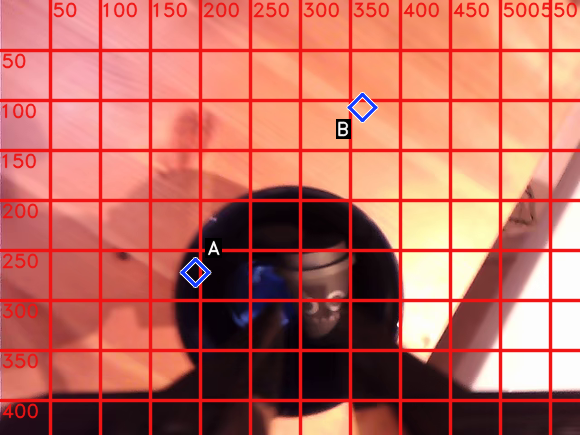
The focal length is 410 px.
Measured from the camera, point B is 10 inches away.
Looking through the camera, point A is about 6 inches away.
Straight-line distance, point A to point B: 6 inches.
